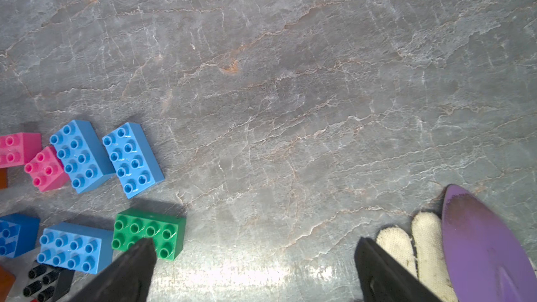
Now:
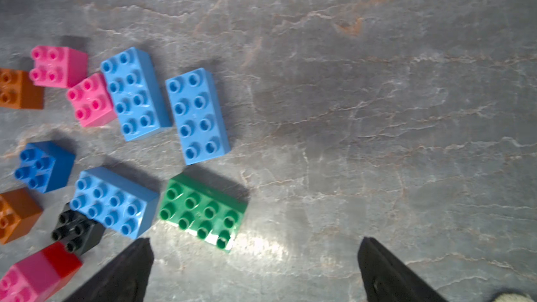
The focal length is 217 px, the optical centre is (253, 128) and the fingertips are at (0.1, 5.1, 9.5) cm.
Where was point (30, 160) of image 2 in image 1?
out of view
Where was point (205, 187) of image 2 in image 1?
[149, 213]
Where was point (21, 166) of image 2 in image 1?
out of view
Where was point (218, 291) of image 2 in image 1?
[177, 300]
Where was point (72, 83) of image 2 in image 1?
[29, 159]
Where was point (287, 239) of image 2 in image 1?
[222, 237]
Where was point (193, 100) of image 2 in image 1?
[123, 147]
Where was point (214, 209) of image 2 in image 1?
[154, 227]
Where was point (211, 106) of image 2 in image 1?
[138, 148]
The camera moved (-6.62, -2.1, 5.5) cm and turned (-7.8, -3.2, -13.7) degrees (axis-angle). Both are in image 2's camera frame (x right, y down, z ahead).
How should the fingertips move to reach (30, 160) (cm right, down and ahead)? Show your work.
In image 1: out of view, so can't triangulate
Depth by eye ≈ 18.5 cm
Right of the camera ≈ -19.1 cm
Down from the camera ≈ 2.6 cm
From the fingertips = (right, down, depth) - fingertips = (-19.1, 2.6, 18.5) - (0.1, 5.1, 9.5) = (-19.2, -2.5, 9.0) cm
Between the fingers? no
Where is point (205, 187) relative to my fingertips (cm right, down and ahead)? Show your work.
In image 1: (149, 213)
Lens distortion: small
Without the rotation = (149, 213) rotated by (7.8, 3.2, 13.7) degrees = (154, 155)
Parallax in x = 154 - 205 = -51 px
Pixels from centre = 154 - 253 = -99 px
Depth = (focal length * move right - pixels from centre * move ahead) / parallax = (217 * (-6.62) - (-99) * 5.5) / (-51) = (-1436.54 - (-544.5)) / (-51) = -892.04 / (-51) = 17.5 cm
Right of the camera ≈ -3.8 cm
Down from the camera ≈ 4.4 cm
From the fingertips = (right, down, depth) - fingertips = (-3.8, 4.4, 17.5) - (0.1, 5.1, 9.5) = (-3.9, -0.7, 8.0) cm
Between the fingers? no
